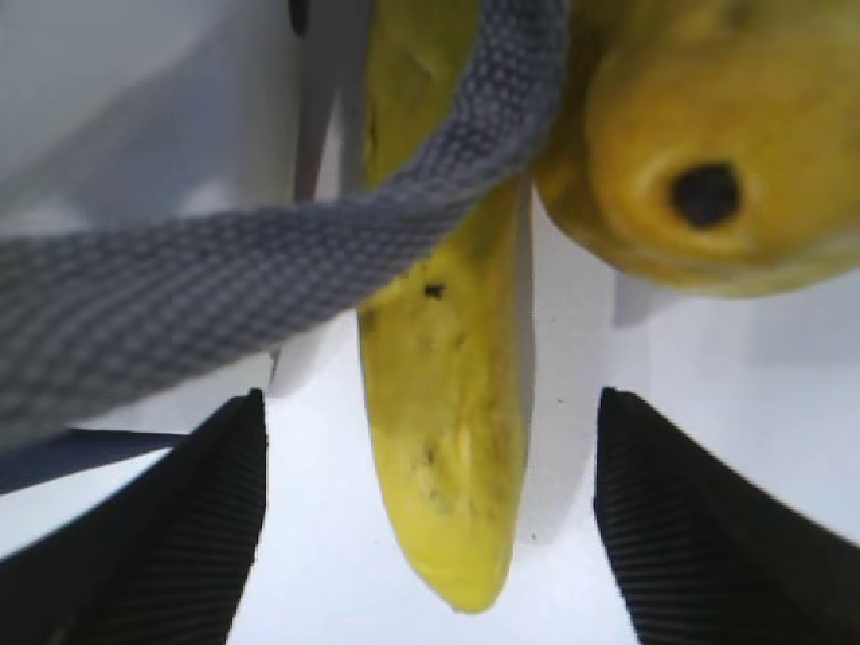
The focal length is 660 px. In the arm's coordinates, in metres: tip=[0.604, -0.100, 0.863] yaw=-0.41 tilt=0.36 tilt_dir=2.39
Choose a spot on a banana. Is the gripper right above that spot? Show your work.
Banana: at (450, 430)
Where the gripper would land: (426, 436)
Gap right in the picture: about 0.005 m
Gap up in the picture: about 0.002 m
Picture right, in the arm's axes = (cos(yaw), sin(yaw)) = (cos(-0.41), sin(-0.41)) = (0.917, -0.399)
Picture up, in the arm's axes = (-sin(yaw), cos(yaw)) = (0.399, 0.917)
Move = gap right * picture right + gap up * picture up = 0.005 * (0.917, -0.399) + 0.002 * (0.399, 0.917) = (0.005, 0.000) m
Goal = tip + move = (0.604, -0.100) + (0.005, 0.000) = (0.609, -0.100) m
Distance to move = sqrt(0.005^2 + 0.000^2) = 0.005 m
Lined up (within 0.02 m)? 0.005 < 0.02, so yes
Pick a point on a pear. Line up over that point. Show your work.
Pear: at (712, 161)
Where the gripper would land: (426, 436)
Gap right in the picture: about 0.040 m
Gap up in the picture: about 0.053 m
Picture right, in the arm's axes = (cos(yaw), sin(yaw)) = (cos(-0.41), sin(-0.41)) = (0.917, -0.399)
Picture up, in the arm's axes = (-sin(yaw), cos(yaw)) = (0.399, 0.917)
Move = gap right * picture right + gap up * picture up = 0.040 * (0.917, -0.399) + 0.053 * (0.399, 0.917) = (0.058, 0.033) m
Goal = tip + move = (0.604, -0.100) + (0.058, 0.033) = (0.662, -0.067) m
Distance to move = sqrt(0.058^2 + 0.033^2) = 0.067 m
Lined up before moving (within 0.02 m)? 0.067 >= 0.02, so no
